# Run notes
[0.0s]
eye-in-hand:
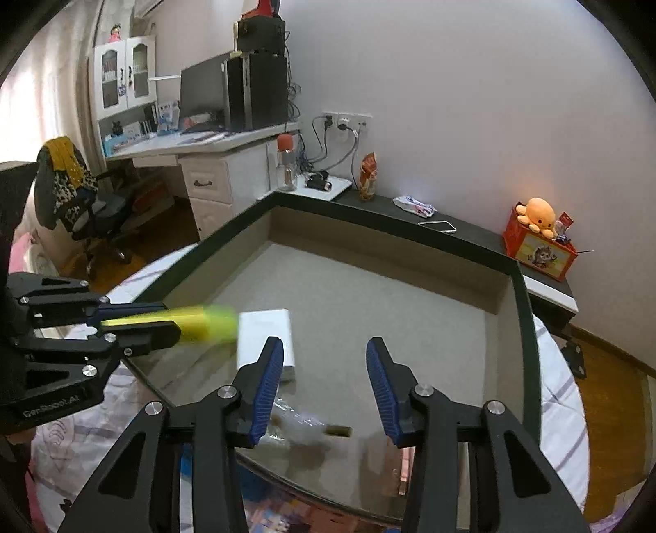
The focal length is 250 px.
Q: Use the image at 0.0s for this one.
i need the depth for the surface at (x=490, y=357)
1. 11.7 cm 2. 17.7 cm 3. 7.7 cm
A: 2. 17.7 cm
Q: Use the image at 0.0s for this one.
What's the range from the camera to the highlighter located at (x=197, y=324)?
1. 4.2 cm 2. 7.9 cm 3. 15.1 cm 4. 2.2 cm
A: 3. 15.1 cm
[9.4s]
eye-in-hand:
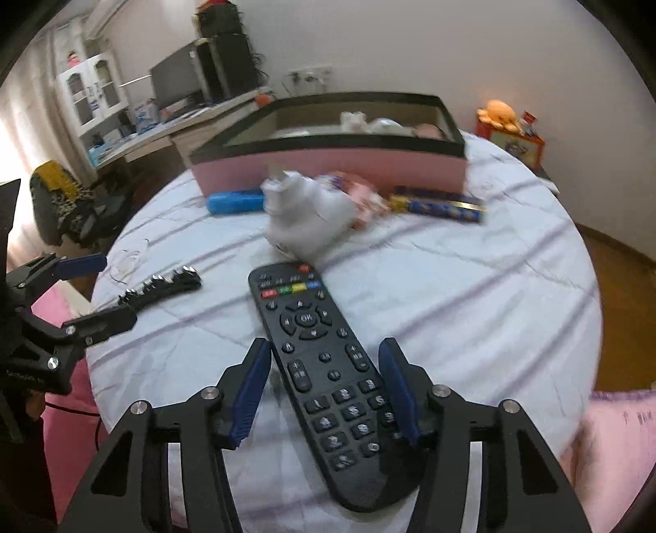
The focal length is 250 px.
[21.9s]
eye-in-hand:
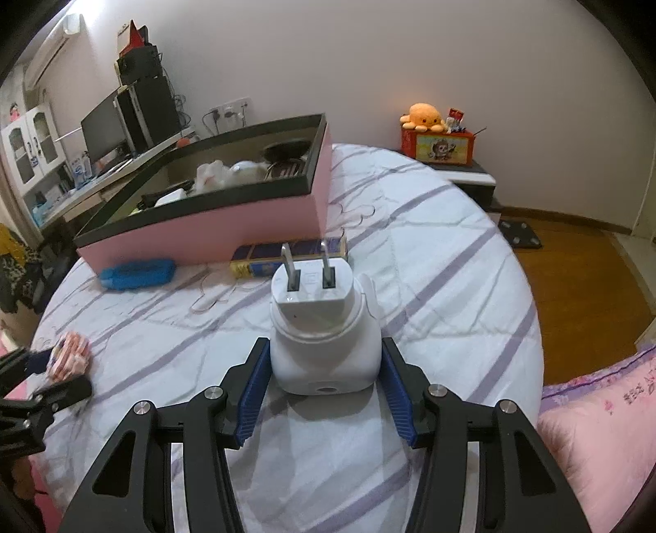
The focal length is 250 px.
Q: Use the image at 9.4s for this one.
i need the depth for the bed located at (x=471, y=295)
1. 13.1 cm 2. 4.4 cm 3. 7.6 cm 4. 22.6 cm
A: 1. 13.1 cm
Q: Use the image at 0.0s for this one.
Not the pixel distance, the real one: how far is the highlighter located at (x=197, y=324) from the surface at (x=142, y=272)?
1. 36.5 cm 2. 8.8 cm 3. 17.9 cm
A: 3. 17.9 cm
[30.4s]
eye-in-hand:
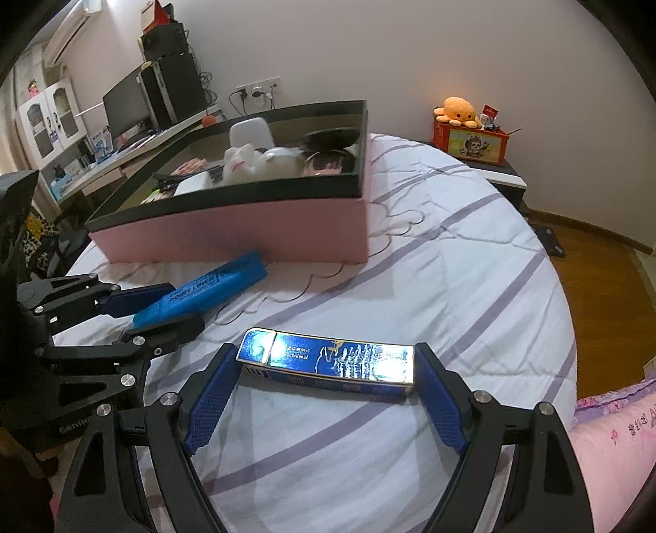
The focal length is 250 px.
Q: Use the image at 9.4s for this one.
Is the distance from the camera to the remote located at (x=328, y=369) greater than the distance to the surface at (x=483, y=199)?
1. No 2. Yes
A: 1. No
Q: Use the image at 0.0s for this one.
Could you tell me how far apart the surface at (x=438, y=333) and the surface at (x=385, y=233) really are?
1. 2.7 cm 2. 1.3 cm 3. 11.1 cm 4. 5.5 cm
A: 3. 11.1 cm
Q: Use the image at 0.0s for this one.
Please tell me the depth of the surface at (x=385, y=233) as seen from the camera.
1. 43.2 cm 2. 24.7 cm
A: 2. 24.7 cm
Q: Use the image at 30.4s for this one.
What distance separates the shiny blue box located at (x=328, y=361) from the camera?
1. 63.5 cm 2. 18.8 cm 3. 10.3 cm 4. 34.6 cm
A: 3. 10.3 cm
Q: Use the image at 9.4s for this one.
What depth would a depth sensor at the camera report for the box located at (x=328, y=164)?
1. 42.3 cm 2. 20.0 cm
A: 2. 20.0 cm
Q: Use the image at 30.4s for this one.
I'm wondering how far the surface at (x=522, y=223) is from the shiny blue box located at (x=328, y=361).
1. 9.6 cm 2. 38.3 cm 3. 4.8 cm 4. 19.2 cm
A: 4. 19.2 cm
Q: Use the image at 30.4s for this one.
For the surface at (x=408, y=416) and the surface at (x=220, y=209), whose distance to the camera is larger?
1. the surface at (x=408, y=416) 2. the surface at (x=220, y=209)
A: 2. the surface at (x=220, y=209)
